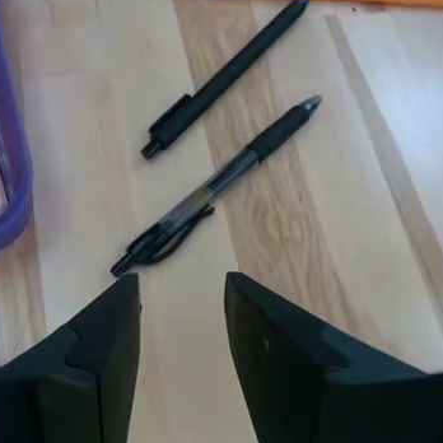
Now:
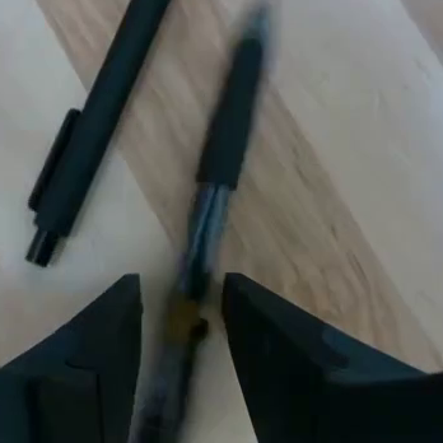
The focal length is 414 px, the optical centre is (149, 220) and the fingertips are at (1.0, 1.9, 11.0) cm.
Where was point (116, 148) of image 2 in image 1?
[202, 122]
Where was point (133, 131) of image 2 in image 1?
[212, 118]
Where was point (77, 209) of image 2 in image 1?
[174, 139]
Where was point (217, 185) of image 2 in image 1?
[250, 155]
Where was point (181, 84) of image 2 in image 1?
[244, 109]
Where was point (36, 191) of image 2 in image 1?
[155, 125]
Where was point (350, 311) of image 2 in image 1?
[299, 241]
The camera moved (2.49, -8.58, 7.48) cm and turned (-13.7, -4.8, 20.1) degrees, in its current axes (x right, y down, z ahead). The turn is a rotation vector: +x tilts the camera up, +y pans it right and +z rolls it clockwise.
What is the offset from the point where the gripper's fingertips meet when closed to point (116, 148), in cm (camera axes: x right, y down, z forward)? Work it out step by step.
Match in image 1: (202, 122)
Lens distortion: small
With the camera's turn undone = (202, 122) rotated by (13.7, 4.8, -20.1) degrees = (184, -12)
Parallax in y = -12 − 148 = -160 px
Pixels from centre = -12 − 220 = -232 px
Depth = (focal length × move down − pixels from centre × move ahead) ÷ parallax = (414 × (-8.58) − (-232) × 7.48) ÷ (-160) = (-3552.12 − (-1735.36)) ÷ (-160) = -1816.76 ÷ (-160) = 11.4 cm
Right of the camera = (x − centre x) × depth ÷ focal length = (116 − 149) × 11.4 ÷ 414 = -0.9 cm
Down from the camera = (y − centre y) × depth ÷ focal length = (148 − 220) × 11.4 ÷ 414 = -2.0 cm
From the fingertips = (right, down, depth) − fingertips = (-0.9, -2.0, 11.4) − (1.0, 1.9, 11.0) = (-1.9, -3.9, 0.4) cm
If I closed now, would that point be between the fingertips? no
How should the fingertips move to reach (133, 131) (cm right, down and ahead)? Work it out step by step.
Match in image 1: (212, 118)
Lens distortion: small
With the camera's turn undone = (212, 118) rotated by (13.7, 4.8, -20.1) degrees = (193, -21)
Parallax in y = -21 − 131 = -152 px
Pixels from centre = -21 − 220 = -241 px
Depth = (focal length × move down − pixels from centre × move ahead) ÷ parallax = (414 × (-8.58) − (-241) × 7.48) ÷ (-152) = (-3552.12 − (-1802.68)) ÷ (-152) = -1749.44 ÷ (-152) = 11.5 cm
Right of the camera = (x − centre x) × depth ÷ focal length = (133 − 149) × 11.5 ÷ 414 = -0.4 cm
Down from the camera = (y − centre y) × depth ÷ focal length = (131 − 220) × 11.5 ÷ 414 = -2.5 cm
From the fingertips = (right, down, depth) − fingertips = (-0.4, -2.5, 11.5) − (1.0, 1.9, 11.0) = (-1.4, -4.4, 0.5) cm
If I closed now, would that point be between the fingertips? no
